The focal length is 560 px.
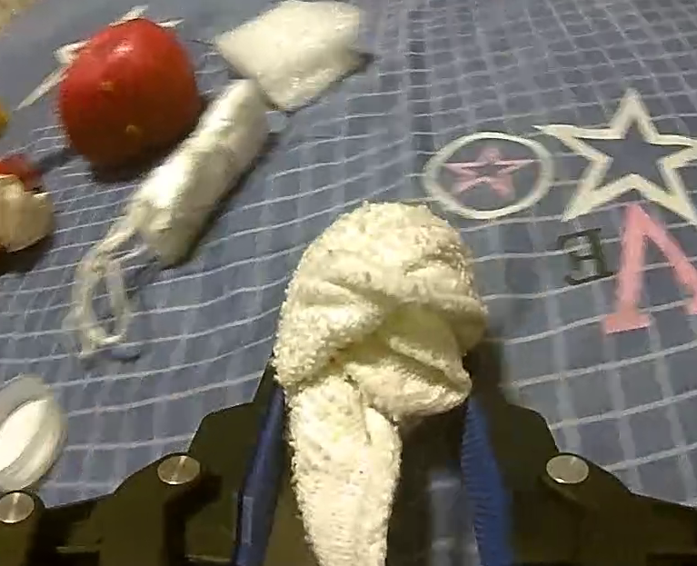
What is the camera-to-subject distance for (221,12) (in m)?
0.357

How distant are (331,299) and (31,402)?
0.123 metres

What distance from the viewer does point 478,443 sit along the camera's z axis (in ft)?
0.292

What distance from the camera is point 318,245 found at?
0.355 feet

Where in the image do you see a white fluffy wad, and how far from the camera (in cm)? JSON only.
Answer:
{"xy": [383, 319], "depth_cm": 9.8}

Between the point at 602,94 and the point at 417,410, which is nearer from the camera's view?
the point at 417,410

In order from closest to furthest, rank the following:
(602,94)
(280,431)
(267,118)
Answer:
(280,431) < (602,94) < (267,118)

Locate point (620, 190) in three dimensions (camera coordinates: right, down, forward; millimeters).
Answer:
(81, -26, 152)

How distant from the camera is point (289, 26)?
24.4 centimetres

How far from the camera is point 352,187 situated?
181mm

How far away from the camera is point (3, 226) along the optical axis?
0.678ft

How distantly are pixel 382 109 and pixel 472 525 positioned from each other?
15.5 centimetres

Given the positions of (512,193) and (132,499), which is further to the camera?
(512,193)

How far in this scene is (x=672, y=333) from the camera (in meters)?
0.119

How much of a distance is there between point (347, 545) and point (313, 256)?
0.173ft

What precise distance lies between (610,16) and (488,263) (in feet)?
0.495

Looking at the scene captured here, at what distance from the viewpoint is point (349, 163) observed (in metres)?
0.190

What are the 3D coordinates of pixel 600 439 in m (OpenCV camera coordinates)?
(0.054, 0.035, 0.111)
